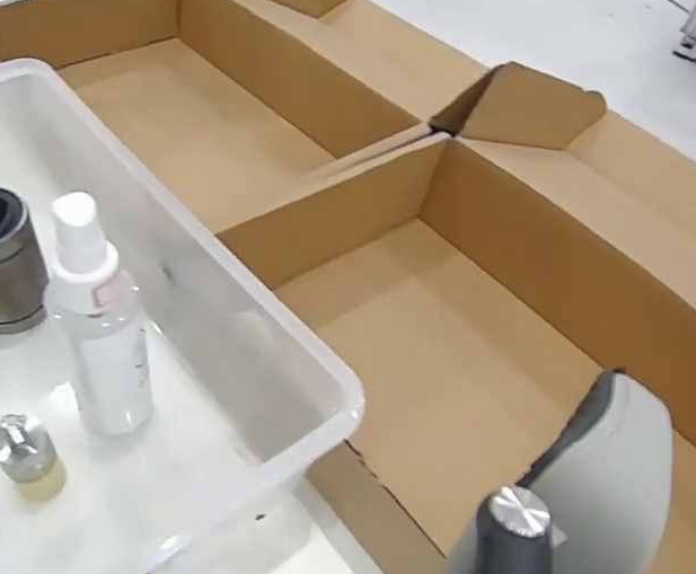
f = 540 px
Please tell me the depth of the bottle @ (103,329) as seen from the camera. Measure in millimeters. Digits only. 202
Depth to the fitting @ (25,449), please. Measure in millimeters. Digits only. 208
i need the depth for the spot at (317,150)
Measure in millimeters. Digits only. 469
